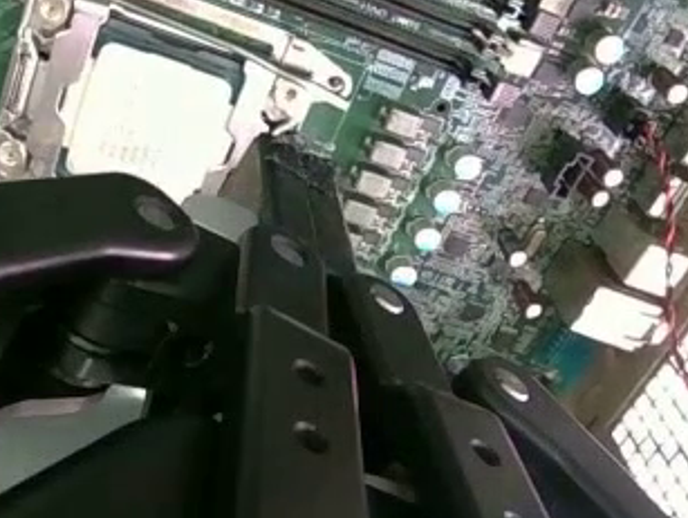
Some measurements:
Operator: Depth reading at the surface at [570, 70]? Roughly is fine. Don't use digits.
Robot: Twenty-six centimetres.
Operator: How far away from the viewer does the surface at [496, 489] sit? Roughly is fine. Don't use digits.
Robot: Nine centimetres.
Operator: How far back from the lens is the surface at [14, 368]? Roughly is fine. Don't use digits.
Robot: Ten centimetres.
Operator: In terms of distance to the camera, which is greater: the surface at [236, 355] or the surface at [373, 115]?
Robot: The surface at [373, 115].
